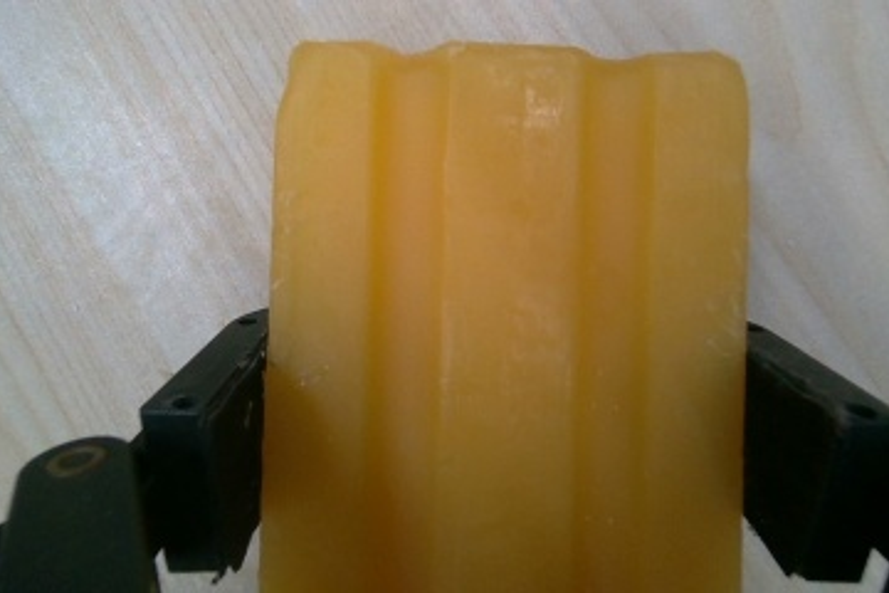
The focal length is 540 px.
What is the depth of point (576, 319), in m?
0.07
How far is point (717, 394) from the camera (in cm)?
7.5
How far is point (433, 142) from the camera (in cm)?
7.6
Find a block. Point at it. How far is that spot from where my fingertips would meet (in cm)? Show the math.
Where the fingertips would meet: at (478, 327), depth ≈ 11.2 cm
Block: at (507, 322), depth ≈ 7.4 cm
Forward = object depth - fingertip depth = 7.4 - 11.2 = -3.8 cm
Right of the fingertips ≈ 0.1 cm
Down from the fingertips ≈ -0.3 cm
Straight-line distance = sqrt(forward^2 + right^2 + down^2) = sqrt((-3.8)^2 + 0.1^2 + (-0.3)^2) = 3.8 cm
